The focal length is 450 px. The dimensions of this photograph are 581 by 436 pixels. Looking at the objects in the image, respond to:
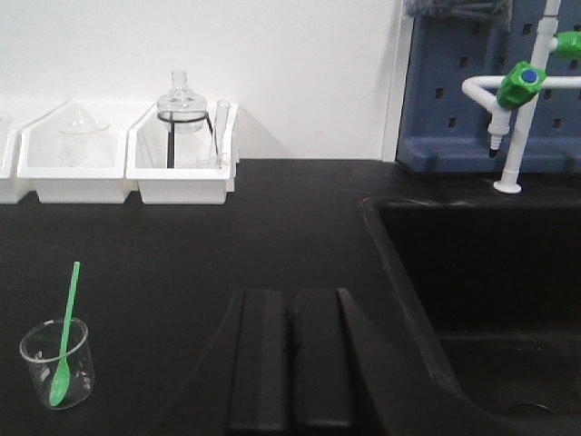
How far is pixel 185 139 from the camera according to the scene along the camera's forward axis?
721mm

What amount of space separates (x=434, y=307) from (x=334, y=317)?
2.515 ft

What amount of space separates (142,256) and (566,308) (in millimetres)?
746

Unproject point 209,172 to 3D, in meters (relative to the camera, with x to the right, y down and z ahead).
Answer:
(-0.122, -0.049, 0.675)

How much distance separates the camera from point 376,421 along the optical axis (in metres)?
0.069

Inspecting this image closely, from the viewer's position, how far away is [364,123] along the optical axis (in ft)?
2.929

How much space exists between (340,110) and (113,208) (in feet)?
1.501

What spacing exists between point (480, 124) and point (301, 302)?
868 mm

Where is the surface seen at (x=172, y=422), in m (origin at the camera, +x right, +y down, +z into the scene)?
(-0.018, 0.033, 0.069)

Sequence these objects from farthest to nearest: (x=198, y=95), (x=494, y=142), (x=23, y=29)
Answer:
(x=23, y=29)
(x=198, y=95)
(x=494, y=142)

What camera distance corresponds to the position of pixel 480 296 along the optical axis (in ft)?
2.641

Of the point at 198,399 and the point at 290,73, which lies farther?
the point at 290,73

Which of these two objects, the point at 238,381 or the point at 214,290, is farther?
the point at 214,290

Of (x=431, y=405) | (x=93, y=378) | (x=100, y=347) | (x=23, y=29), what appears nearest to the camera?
(x=431, y=405)

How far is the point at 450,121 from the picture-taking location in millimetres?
869

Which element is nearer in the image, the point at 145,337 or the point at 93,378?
the point at 93,378

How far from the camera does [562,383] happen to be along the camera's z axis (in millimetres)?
771

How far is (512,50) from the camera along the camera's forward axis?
0.815 metres

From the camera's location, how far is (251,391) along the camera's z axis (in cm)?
7.8

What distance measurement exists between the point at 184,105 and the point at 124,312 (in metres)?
0.344

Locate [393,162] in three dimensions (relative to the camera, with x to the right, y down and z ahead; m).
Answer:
(0.210, -0.086, 0.909)

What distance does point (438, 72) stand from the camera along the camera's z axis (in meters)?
0.826

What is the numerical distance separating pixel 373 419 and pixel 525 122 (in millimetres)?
781
